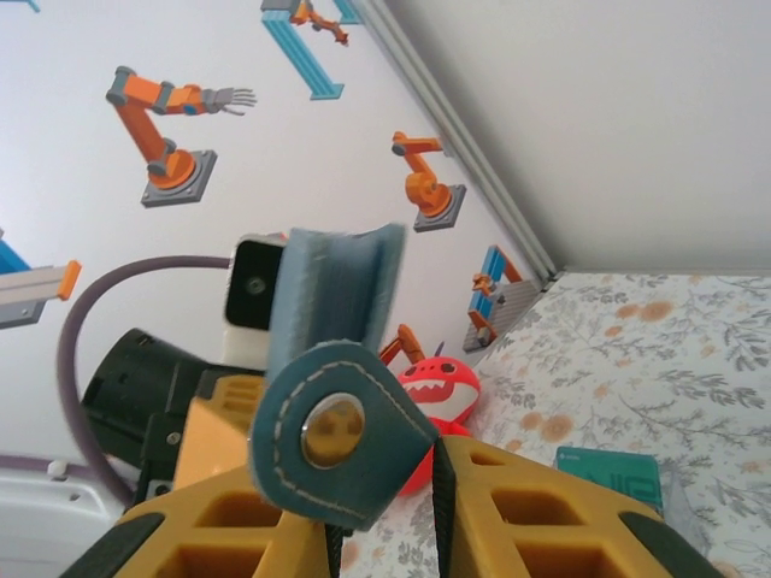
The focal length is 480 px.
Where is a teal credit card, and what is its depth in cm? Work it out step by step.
Pixel: (630, 475)
Edge pixels: (568, 446), (660, 487)
Span in the image = √((660 − 568)² + (487 − 446)²) = 101 px
Physical span ≈ 7.8 cm
Depth = focal length × physical span ÷ span in the image = 480 × 7.8 ÷ 101 = 37.1 cm
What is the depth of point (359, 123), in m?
0.773
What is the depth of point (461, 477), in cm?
7.3
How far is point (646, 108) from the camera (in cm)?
57.8
